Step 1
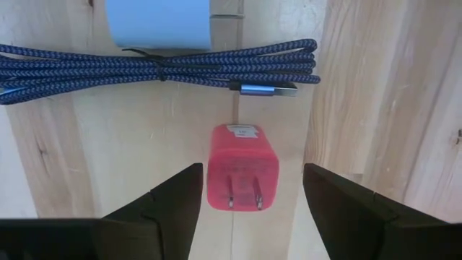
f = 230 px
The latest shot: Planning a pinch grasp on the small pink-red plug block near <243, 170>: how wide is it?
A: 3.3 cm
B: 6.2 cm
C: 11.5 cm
A
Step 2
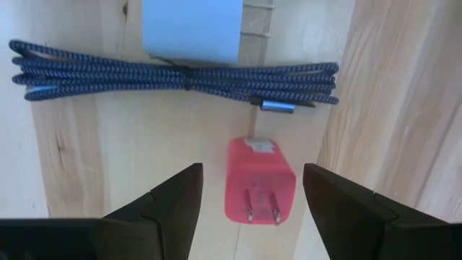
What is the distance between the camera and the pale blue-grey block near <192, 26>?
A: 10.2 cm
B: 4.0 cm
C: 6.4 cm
A
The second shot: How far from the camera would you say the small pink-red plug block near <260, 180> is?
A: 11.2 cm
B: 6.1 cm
A
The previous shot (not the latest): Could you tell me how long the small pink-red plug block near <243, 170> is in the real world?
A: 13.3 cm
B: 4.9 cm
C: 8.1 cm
B
